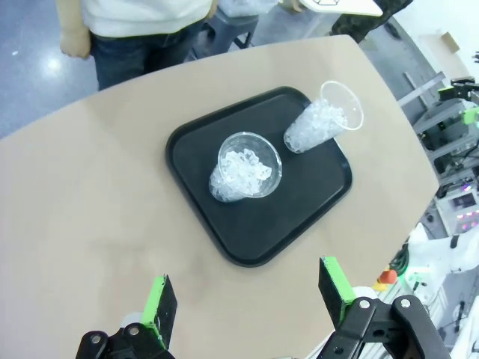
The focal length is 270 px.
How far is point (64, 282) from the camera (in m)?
0.318
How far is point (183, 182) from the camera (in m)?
0.423
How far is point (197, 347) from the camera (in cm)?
37.4
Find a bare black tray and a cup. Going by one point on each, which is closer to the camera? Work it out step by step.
Bare black tray: at (251, 229), depth ≈ 45.7 cm
Cup: at (334, 114), depth ≈ 40.5 cm
Compare the depths: 40.5 < 45.7
Closer: cup
